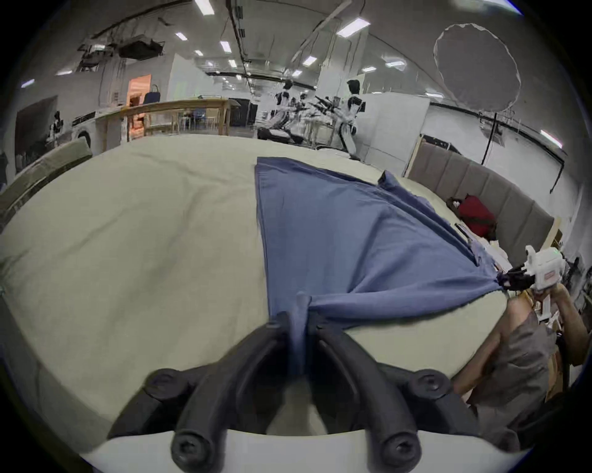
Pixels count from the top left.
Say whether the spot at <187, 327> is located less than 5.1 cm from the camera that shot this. no
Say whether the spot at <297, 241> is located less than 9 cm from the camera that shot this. no
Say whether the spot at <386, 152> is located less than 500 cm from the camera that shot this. yes
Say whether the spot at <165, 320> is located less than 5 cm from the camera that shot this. no
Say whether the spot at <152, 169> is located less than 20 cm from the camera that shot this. no
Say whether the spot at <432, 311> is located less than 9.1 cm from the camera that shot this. no
